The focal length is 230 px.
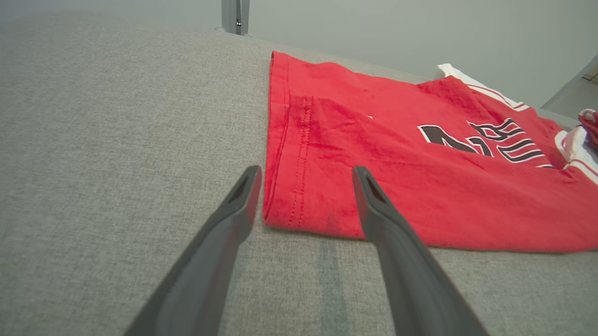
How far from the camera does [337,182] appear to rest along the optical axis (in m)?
0.14

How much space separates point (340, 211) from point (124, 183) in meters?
0.12

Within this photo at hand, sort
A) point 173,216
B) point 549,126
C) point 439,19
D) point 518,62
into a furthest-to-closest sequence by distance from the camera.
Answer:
point 518,62
point 439,19
point 549,126
point 173,216

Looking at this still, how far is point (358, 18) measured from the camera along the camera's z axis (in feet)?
1.72

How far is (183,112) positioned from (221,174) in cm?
6.4

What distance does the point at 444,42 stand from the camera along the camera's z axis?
0.55 m

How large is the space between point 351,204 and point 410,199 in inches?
1.82

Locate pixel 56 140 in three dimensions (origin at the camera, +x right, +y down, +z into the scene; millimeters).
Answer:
(-147, -13, 133)

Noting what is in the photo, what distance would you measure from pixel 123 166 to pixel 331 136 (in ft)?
0.42

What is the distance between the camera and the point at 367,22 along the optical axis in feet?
1.74

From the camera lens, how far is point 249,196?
0.09m

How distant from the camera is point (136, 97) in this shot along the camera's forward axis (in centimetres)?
16.8

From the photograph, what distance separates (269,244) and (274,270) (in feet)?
0.04

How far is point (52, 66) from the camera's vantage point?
0.18 metres

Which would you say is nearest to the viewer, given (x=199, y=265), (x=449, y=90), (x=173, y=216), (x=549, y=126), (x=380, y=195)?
(x=199, y=265)

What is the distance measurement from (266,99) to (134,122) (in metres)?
0.10

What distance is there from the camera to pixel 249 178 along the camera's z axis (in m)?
0.09

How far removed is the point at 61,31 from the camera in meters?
0.22

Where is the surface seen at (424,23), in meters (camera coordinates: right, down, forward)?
(0.296, -0.323, 0.524)

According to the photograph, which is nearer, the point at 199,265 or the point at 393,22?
the point at 199,265

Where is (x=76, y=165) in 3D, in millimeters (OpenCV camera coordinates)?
(-126, 3, 126)

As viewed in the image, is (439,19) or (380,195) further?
(439,19)

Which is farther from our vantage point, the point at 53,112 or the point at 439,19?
the point at 439,19
